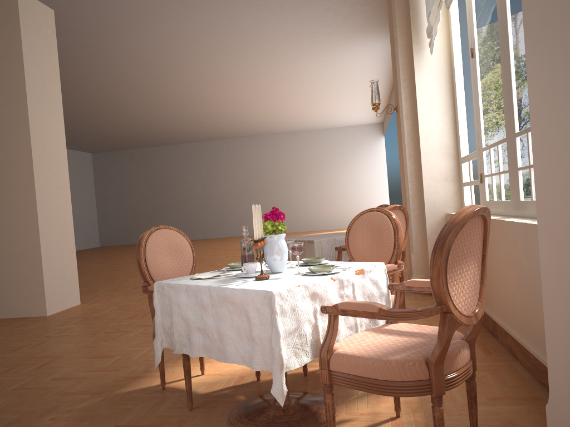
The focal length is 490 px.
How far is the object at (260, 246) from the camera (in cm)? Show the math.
Edges: (256, 204), (262, 280)
True size ≈ 32.2 cm
Size in pixels = √((262 − 256)² + (280 − 204)²) = 76 px
Depth = focal length × true size / size in pixels = 490 × 32.2 / 76 = 207.6 cm
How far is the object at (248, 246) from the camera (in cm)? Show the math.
Edges: (243, 225), (249, 272)
True size ≈ 22.2 cm
Size in pixels = √((249 − 243)² + (272 − 225)²) = 47 px
Depth = focal length × true size / size in pixels = 490 × 22.2 / 47 = 231.4 cm
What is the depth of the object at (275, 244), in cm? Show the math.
Edges: (273, 207), (277, 272)
True size ≈ 30.3 cm
Size in pixels = √((277 − 273)² + (272 − 207)²) = 65 px
Depth = focal length × true size / size in pixels = 490 × 30.3 / 65 = 228.4 cm
